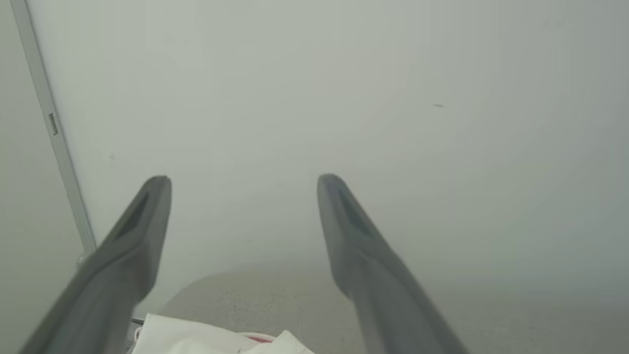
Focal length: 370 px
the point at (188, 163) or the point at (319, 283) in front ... the point at (319, 283)
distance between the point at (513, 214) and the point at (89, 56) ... 659 millimetres
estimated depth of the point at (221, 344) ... 238 millimetres
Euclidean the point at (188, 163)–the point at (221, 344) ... 396 millimetres
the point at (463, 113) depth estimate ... 470 millimetres
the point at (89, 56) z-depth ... 541 millimetres
